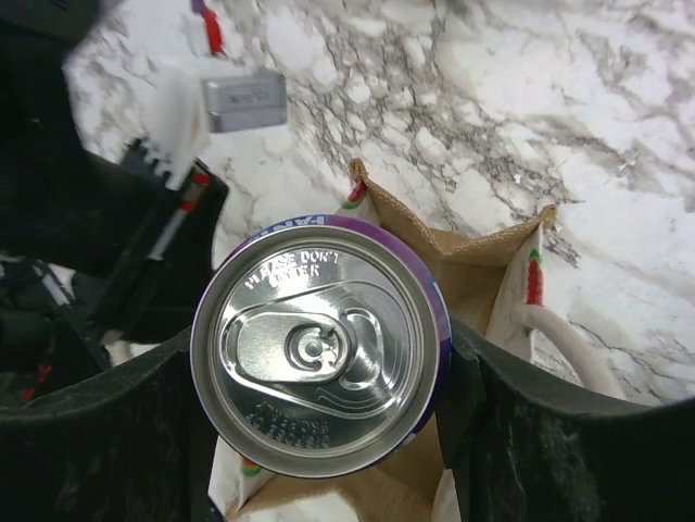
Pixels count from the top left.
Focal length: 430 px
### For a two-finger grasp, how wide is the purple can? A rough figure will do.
6cm

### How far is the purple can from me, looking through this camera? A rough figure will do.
10cm

